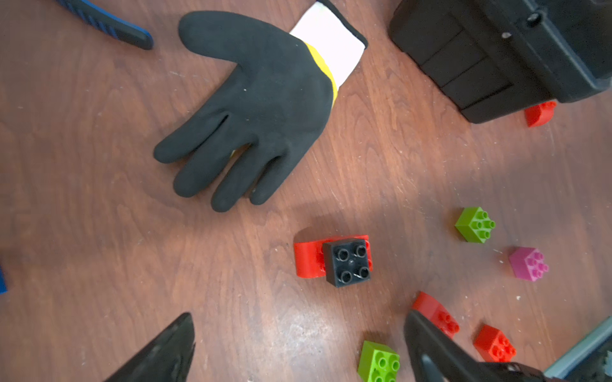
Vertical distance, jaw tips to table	12 centimeters
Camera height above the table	21 centimeters
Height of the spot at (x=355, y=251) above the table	6 centimeters
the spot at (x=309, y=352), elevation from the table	0 centimeters
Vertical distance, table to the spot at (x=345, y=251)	6 centimeters
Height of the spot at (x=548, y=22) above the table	11 centimeters
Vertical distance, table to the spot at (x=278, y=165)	2 centimeters
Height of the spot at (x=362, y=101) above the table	0 centimeters
